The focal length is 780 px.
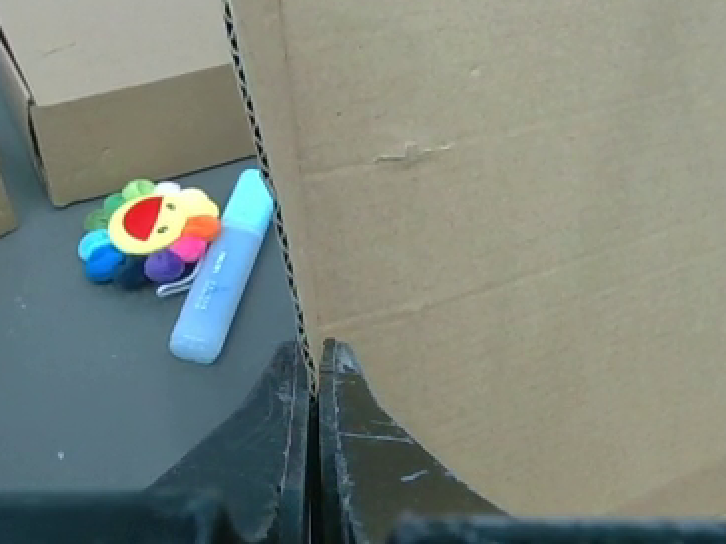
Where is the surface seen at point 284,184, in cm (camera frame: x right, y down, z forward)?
(-1.5, -1.7, 14.7)

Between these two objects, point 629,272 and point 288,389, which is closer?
point 288,389

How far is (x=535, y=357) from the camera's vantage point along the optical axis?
0.206m

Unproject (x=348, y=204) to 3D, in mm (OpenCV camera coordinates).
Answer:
(-3, -14, 159)

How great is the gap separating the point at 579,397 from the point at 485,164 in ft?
0.277

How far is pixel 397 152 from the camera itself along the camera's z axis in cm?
16.0

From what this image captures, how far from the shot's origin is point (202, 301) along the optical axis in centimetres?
35.1

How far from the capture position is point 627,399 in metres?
0.236

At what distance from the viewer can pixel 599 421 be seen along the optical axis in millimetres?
234

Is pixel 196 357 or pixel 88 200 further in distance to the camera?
pixel 88 200

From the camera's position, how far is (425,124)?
0.529 feet

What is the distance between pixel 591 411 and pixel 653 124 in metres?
0.084

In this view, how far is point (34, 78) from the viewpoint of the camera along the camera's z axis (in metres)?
0.373

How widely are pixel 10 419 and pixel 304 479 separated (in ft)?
0.884

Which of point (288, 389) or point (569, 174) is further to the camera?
point (569, 174)

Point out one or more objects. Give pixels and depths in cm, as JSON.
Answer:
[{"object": "raised cardboard", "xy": [541, 182], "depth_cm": 18.3}, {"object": "flower toy", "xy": [142, 226], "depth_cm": 37.4}, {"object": "pale tube", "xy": [218, 295], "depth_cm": 35.4}]

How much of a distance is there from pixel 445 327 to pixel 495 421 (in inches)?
1.54

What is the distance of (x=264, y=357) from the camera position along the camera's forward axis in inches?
13.84
